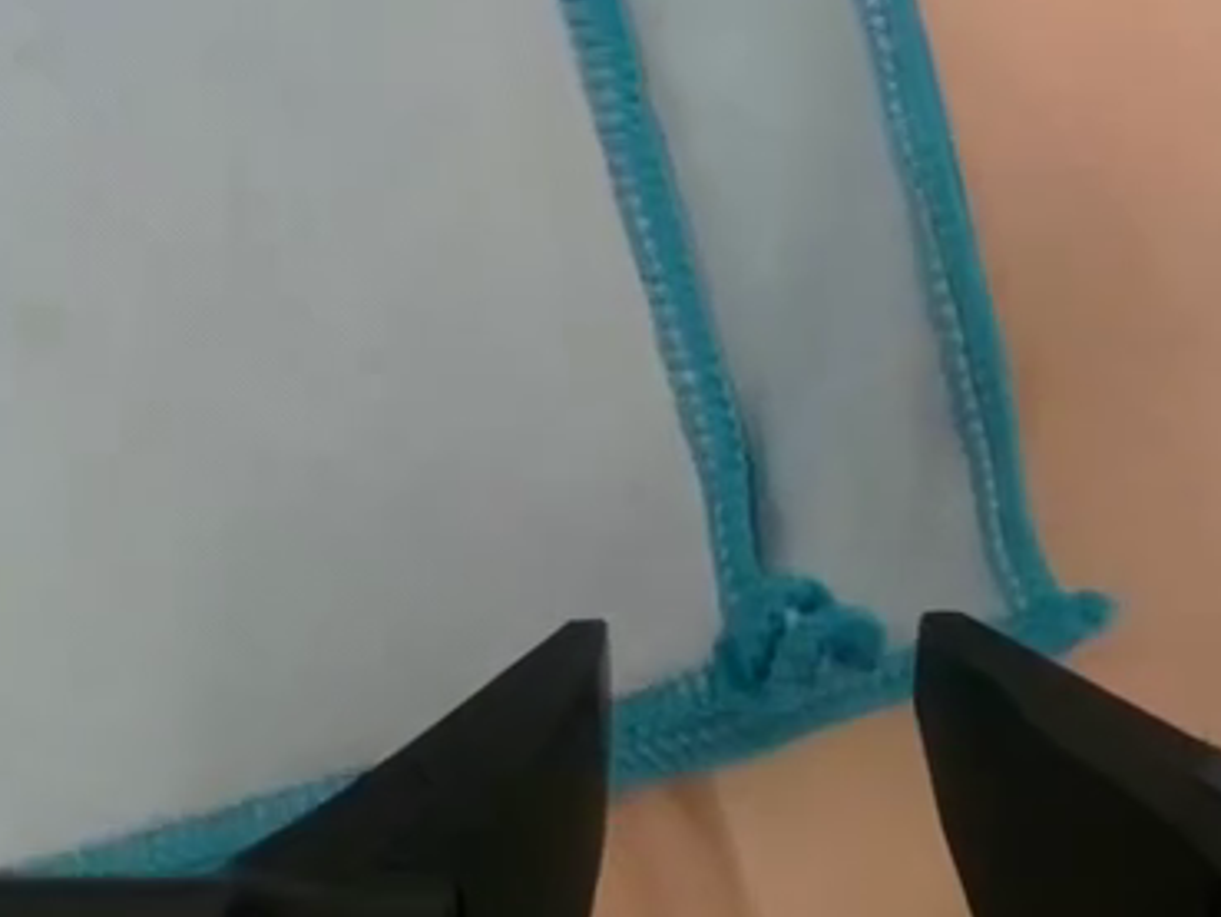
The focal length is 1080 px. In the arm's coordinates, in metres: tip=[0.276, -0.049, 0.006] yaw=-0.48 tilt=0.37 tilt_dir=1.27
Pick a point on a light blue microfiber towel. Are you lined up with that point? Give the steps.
Light blue microfiber towel: at (203, 220)
Where the gripper would land: (754, 645)
Gap right in the picture ≈ -0.065 m
Gap up in the picture ≈ 0.049 m
Picture right, in the arm's axes = (cos(yaw), sin(yaw)) = (cos(-0.48), sin(-0.48)) = (0.887, -0.462)
Picture up, in the arm's axes = (-sin(yaw), cos(yaw)) = (0.462, 0.887)
Move = gap right · picture right + gap up · picture up = -0.065 · (0.887, -0.462) + 0.049 · (0.462, 0.887) = (-0.035, 0.073) m
Target = tip + move = (0.276, -0.049) + (-0.035, 0.073) = (0.241, 0.024) m
Distance to move = √((-0.035)² + 0.073²) = 0.081 m
Lined up (within 0.02 m)? 0.081 ≥ 0.02, so no
